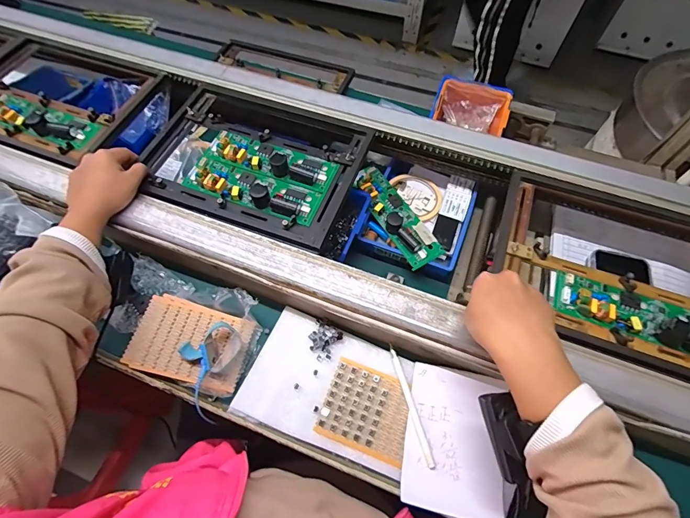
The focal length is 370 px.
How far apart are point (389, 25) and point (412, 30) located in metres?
0.13

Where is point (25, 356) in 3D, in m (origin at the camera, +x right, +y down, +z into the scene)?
(-0.269, 0.082, 0.313)

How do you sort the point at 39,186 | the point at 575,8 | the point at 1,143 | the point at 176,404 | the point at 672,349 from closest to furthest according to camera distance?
the point at 672,349, the point at 39,186, the point at 1,143, the point at 176,404, the point at 575,8

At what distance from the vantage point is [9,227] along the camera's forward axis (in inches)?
20.37

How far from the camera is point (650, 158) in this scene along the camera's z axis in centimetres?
70.0

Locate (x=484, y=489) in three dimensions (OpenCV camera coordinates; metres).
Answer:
(0.144, 0.238, 0.383)

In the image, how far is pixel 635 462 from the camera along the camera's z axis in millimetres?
260

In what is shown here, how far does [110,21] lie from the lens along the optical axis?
1267mm

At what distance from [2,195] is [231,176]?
0.33 metres

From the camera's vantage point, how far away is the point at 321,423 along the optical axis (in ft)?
1.36

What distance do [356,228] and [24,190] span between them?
465mm

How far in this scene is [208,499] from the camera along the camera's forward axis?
0.28 meters

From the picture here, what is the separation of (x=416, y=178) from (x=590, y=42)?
2.25 metres

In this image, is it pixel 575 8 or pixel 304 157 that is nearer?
pixel 304 157

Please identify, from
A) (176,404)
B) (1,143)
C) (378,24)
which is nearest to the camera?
(1,143)

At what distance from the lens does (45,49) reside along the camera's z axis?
2.282 ft

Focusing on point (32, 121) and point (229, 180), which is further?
point (32, 121)

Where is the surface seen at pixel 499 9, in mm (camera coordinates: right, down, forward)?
(500, -807, 1198)

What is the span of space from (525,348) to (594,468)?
88mm

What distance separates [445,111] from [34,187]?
2.075 feet

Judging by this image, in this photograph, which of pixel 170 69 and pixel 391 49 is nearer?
pixel 170 69

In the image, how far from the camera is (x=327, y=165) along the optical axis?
1.759ft

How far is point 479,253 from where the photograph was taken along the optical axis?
21.86 inches
